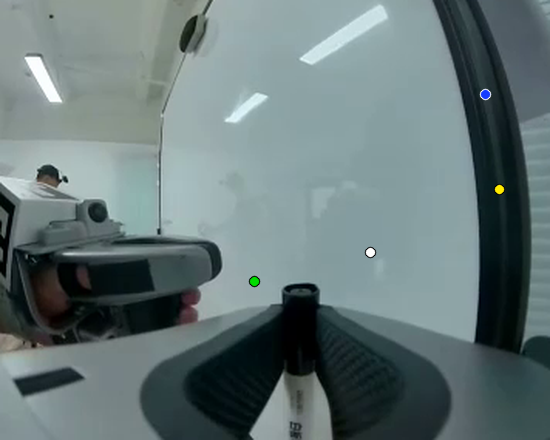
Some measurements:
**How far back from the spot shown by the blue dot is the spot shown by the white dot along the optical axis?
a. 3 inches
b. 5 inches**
a

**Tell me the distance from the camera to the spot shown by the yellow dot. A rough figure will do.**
3 inches

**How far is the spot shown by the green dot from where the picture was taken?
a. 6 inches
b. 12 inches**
b

